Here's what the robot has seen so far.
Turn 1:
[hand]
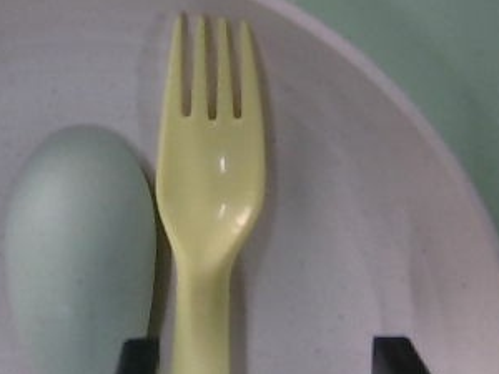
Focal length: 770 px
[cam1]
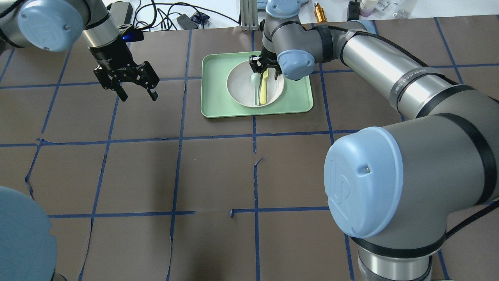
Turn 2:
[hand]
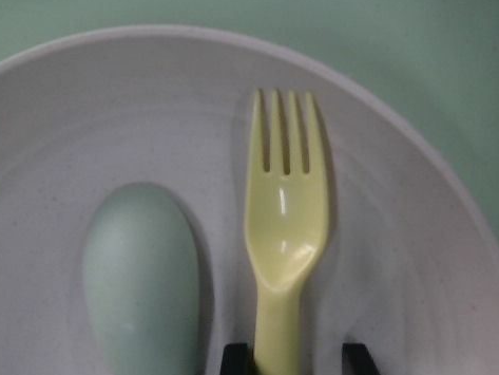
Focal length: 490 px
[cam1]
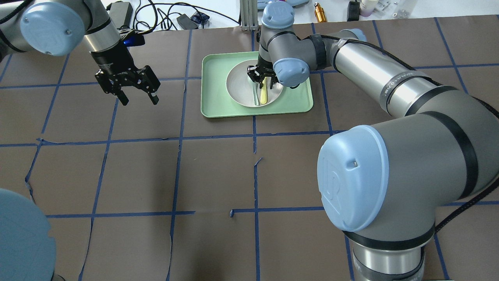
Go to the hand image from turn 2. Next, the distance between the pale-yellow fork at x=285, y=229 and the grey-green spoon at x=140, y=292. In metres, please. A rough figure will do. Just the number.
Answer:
0.05
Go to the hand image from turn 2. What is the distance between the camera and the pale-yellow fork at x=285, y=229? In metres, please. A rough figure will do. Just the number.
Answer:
0.14
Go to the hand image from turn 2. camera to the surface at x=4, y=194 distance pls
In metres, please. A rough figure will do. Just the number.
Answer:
0.15
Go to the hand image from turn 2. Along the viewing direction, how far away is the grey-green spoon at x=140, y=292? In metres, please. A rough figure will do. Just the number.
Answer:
0.14
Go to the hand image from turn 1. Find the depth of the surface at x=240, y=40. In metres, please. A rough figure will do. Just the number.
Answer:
0.17
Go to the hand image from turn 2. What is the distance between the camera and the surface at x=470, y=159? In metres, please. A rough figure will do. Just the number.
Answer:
0.15
